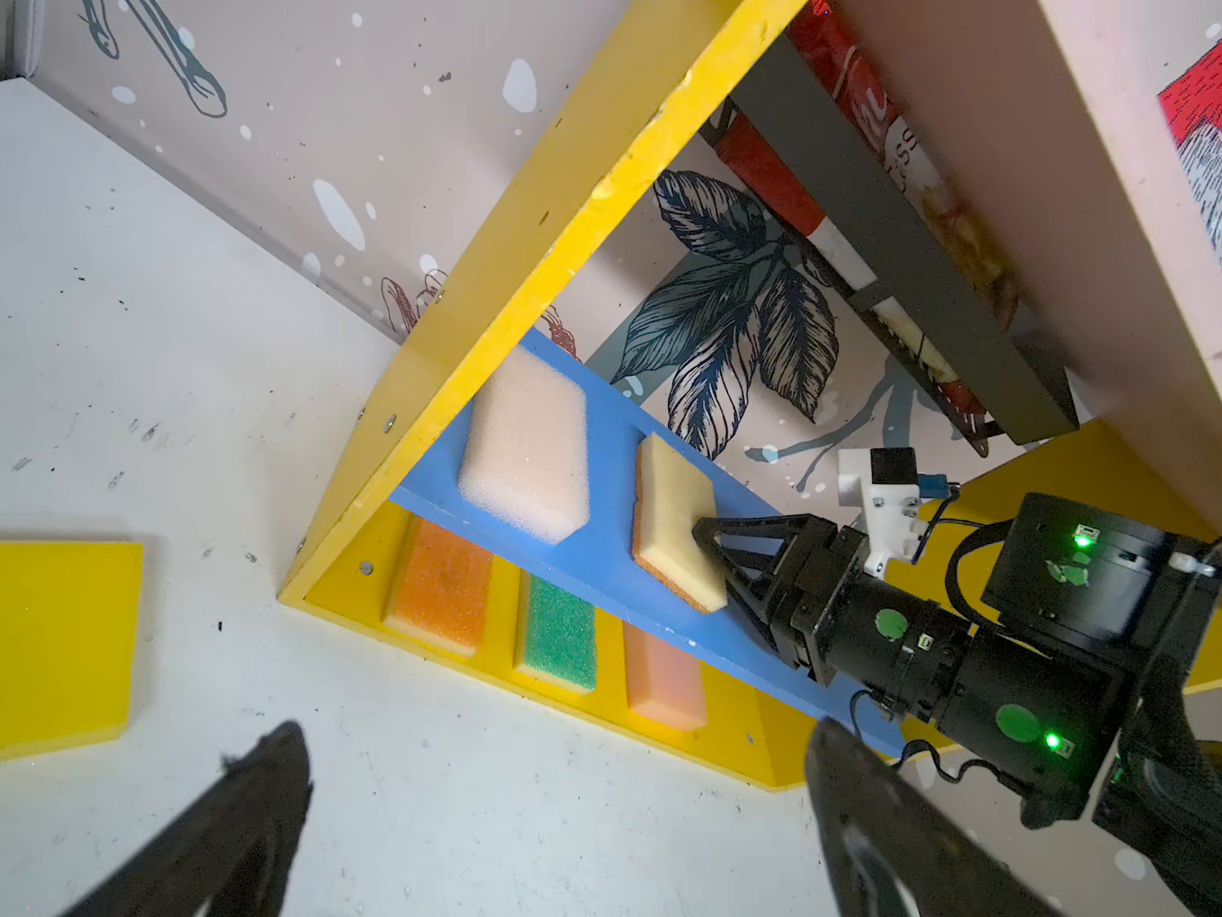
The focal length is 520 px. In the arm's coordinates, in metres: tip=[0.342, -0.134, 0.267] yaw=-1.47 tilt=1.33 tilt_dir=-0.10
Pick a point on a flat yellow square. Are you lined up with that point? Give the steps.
Flat yellow square: at (14, 643)
Going straight down, the gripper lands at: (185, 909)
Offset right in the picture ~ -0.110 m
Offset up in the picture ~ 0.077 m
Picture right, in the arm's axes = (cos(yaw), sin(yaw)) = (cos(-1.47), sin(-1.47)) = (0.101, -0.995)
Picture up, in the arm's axes = (-sin(yaw), cos(yaw)) = (0.995, 0.101)
Move = offset right * picture right + offset up * picture up = -0.110 * (0.101, -0.995) + 0.077 * (0.995, 0.101) = (0.066, 0.117) m
New position = tip + move = (0.342, -0.134) + (0.066, 0.117) = (0.408, -0.017) m
Length of the move = sqrt(0.066**2 + 0.117**2) = 0.134 m
Lined up (within 0.02 m)? 0.134 >= 0.02, so no
